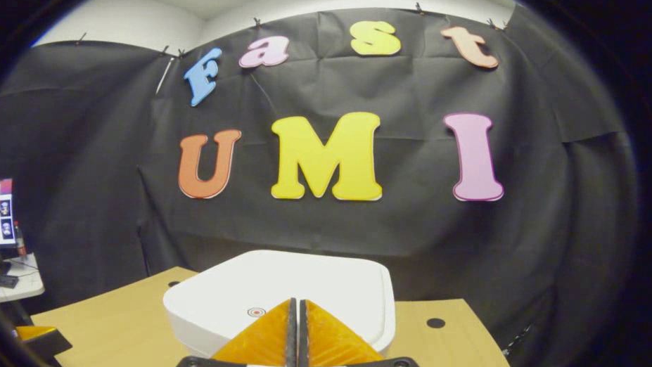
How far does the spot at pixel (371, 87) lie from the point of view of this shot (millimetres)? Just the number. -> 678
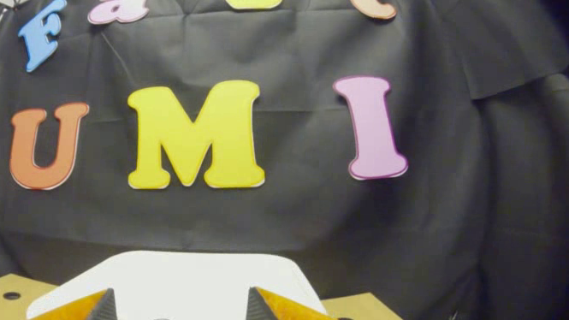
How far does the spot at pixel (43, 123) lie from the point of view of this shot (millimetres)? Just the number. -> 576
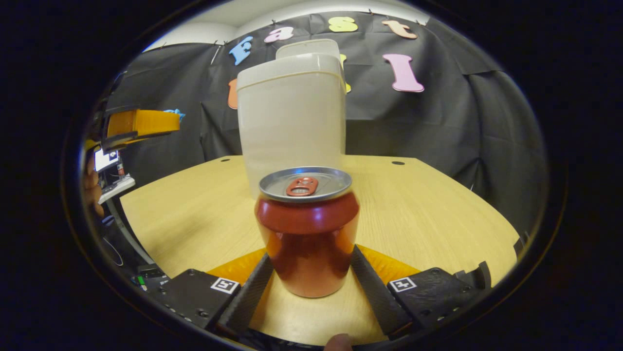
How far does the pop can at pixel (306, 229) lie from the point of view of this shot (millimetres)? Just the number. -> 72
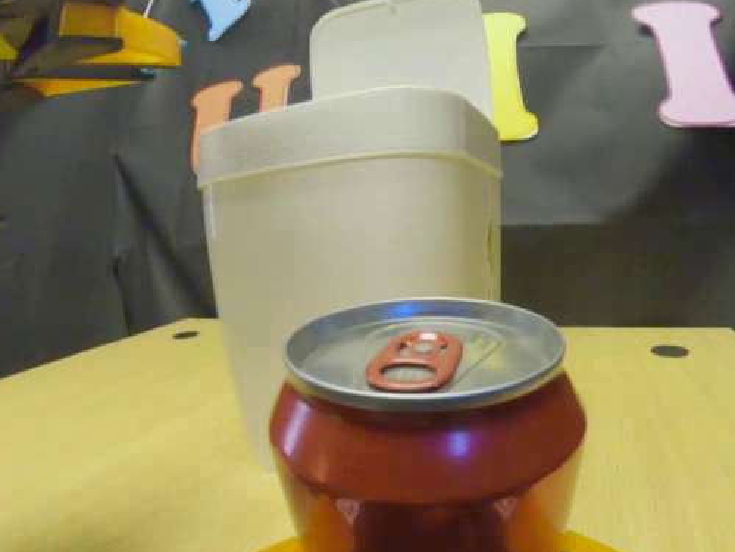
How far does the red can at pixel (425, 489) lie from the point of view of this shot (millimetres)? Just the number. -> 69
